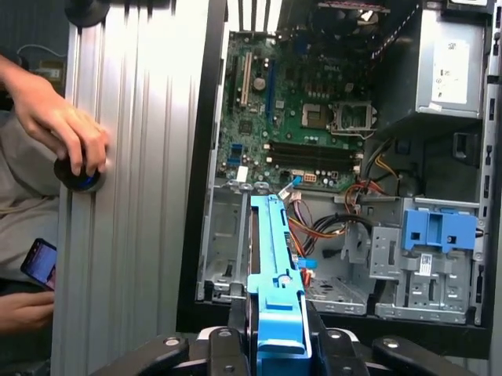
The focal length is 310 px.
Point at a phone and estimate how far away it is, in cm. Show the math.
Pixel: (39, 264)
Endpoints: (35, 280), (54, 247)
Size in the image = √((54 - 35)² + (280 - 247)²) = 38 px
Physical size ≈ 7.9 cm
Depth = focal length × physical size / size in the image = 310 × 7.9 / 38 = 64.4 cm
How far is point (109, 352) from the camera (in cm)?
51.3
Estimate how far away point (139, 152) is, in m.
0.526
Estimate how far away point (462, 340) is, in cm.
34.7
